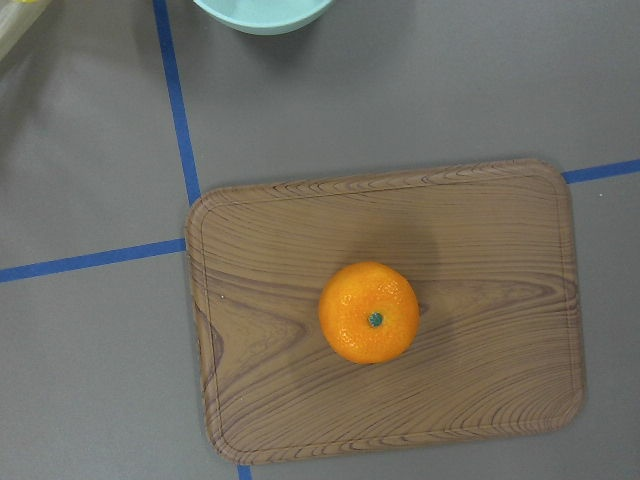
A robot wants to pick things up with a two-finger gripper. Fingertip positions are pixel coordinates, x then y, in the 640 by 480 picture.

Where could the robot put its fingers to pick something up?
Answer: [[316, 347], [413, 268]]

